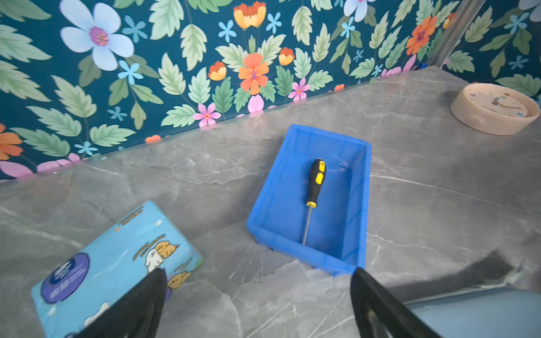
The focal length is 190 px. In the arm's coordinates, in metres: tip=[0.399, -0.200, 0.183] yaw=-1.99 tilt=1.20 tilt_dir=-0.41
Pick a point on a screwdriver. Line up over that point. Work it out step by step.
Screwdriver: at (316, 176)
Spot straight below the gripper: (265, 320)
Offset right in the picture ≈ 0.088 m
Offset up in the picture ≈ 0.174 m
Picture right, in the arm's axes = (cos(yaw), sin(yaw)) = (cos(-1.99), sin(-1.99)) = (-0.407, -0.913)
Picture up, in the arm's axes = (-sin(yaw), cos(yaw)) = (0.913, -0.407)
Move = offset right × picture right + offset up × picture up = 0.088 × (-0.407, -0.913) + 0.174 × (0.913, -0.407) = (0.123, -0.151) m
Goal = tip + move = (0.399, -0.200) + (0.123, -0.151) = (0.522, -0.351) m
Distance to move = √(0.123² + (-0.151)²) = 0.195 m
Lined up to begin with (within 0.02 m)? 0.195 ≥ 0.02, so no
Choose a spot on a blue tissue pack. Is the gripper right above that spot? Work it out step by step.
Blue tissue pack: at (143, 244)
Spot straight below the gripper: (265, 320)
Offset right in the picture ≈ -0.137 m
Offset up in the picture ≈ 0.061 m
Picture right, in the arm's axes = (cos(yaw), sin(yaw)) = (cos(-1.99), sin(-1.99)) = (-0.407, -0.913)
Picture up, in the arm's axes = (-sin(yaw), cos(yaw)) = (0.913, -0.407)
Move = offset right × picture right + offset up × picture up = -0.137 × (-0.407, -0.913) + 0.061 × (0.913, -0.407) = (0.111, 0.100) m
Goal = tip + move = (0.399, -0.200) + (0.111, 0.100) = (0.510, -0.100) m
Distance to move = √(0.111² + 0.100²) = 0.149 m
Lined up (within 0.02 m)? 0.149 ≥ 0.02, so no
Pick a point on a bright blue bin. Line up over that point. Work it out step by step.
Bright blue bin: at (335, 249)
Spot straight below the gripper: (265, 320)
Offset right in the picture ≈ 0.098 m
Offset up in the picture ≈ 0.072 m
Picture right, in the arm's axes = (cos(yaw), sin(yaw)) = (cos(-1.99), sin(-1.99)) = (-0.407, -0.913)
Picture up, in the arm's axes = (-sin(yaw), cos(yaw)) = (0.913, -0.407)
Move = offset right × picture right + offset up × picture up = 0.098 × (-0.407, -0.913) + 0.072 × (0.913, -0.407) = (0.026, -0.119) m
Goal = tip + move = (0.399, -0.200) + (0.026, -0.119) = (0.425, -0.319) m
Distance to move = √(0.026² + (-0.119)²) = 0.122 m
Lined up to begin with (within 0.02 m)? 0.122 ≥ 0.02, so no
